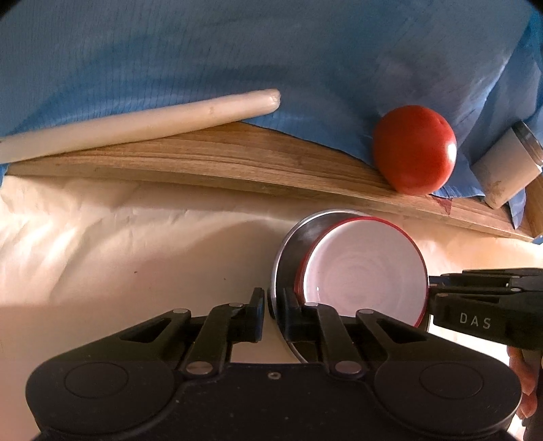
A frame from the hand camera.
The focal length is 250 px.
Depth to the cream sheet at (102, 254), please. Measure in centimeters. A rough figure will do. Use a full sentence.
The range from the camera to the cream sheet at (102, 254) is 16 centimeters.
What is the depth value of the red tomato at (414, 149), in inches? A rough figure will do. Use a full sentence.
From the lens, the red tomato at (414, 149) is about 6 inches away.
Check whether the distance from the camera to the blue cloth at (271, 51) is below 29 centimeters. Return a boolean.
True
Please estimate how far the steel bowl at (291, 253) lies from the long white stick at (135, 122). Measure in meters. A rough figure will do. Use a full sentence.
The steel bowl at (291, 253) and the long white stick at (135, 122) sit about 0.13 meters from each other.
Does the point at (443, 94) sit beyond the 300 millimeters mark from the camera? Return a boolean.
False
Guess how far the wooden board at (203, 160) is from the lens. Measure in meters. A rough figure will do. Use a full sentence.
Looking through the camera, the wooden board at (203, 160) is about 0.16 meters away.
